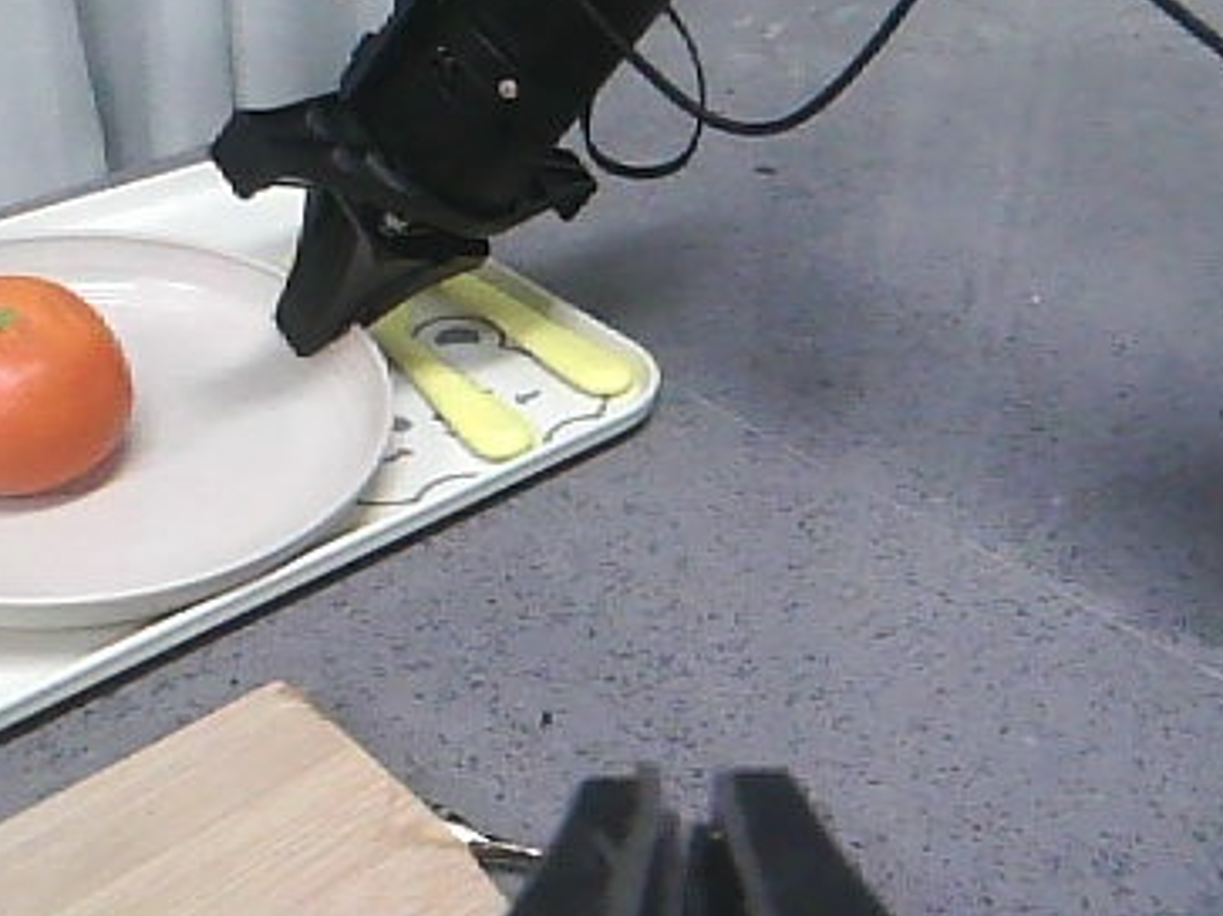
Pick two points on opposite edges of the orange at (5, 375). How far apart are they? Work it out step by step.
True size ≈ 7.0 cm
Opposite edges: (5, 277), (5, 493)
Size in pixels = 493 − 277 = 216 px
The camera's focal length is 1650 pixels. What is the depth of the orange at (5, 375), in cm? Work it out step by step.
Depth = focal length × true size ÷ size in pixels = 1650 × 7.0 ÷ 216 = 53.5 cm
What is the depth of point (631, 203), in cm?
73.6
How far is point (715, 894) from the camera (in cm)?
11.1
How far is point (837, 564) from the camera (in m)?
0.524
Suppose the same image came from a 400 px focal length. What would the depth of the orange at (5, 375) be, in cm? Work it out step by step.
Depth = focal length × true size ÷ size in pixels = 400 × 7.0 ÷ 216 = 13.0 cm
